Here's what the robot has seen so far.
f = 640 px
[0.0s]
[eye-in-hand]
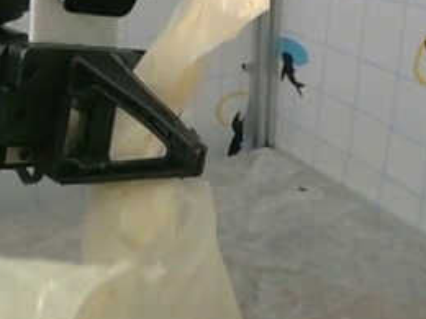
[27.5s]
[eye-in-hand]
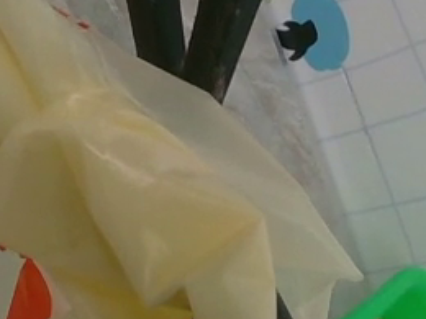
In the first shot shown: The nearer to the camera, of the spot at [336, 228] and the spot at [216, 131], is the spot at [336, 228].
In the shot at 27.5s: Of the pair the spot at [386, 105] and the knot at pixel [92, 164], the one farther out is the spot at [386, 105].
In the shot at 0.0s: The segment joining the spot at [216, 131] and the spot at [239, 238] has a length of 30 centimeters.
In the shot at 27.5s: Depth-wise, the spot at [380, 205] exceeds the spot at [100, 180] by 55 centimeters.
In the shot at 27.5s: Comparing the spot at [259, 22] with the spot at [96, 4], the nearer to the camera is the spot at [96, 4].
